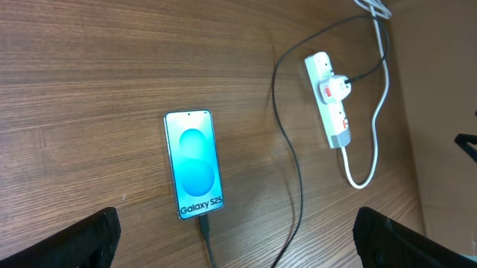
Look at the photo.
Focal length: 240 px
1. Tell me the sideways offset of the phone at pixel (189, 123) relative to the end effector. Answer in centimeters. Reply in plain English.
To line the gripper up with the phone at pixel (189, 123), it needs to move 6.8 cm to the left.
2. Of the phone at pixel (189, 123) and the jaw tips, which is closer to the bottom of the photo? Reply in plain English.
The jaw tips are nearer the bottom of the photo than the phone at pixel (189, 123).
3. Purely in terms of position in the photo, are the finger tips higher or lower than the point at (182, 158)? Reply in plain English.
The finger tips are lower in the photo.
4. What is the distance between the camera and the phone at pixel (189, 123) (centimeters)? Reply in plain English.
The distance between the camera and the phone at pixel (189, 123) comes out to 33.5 cm.
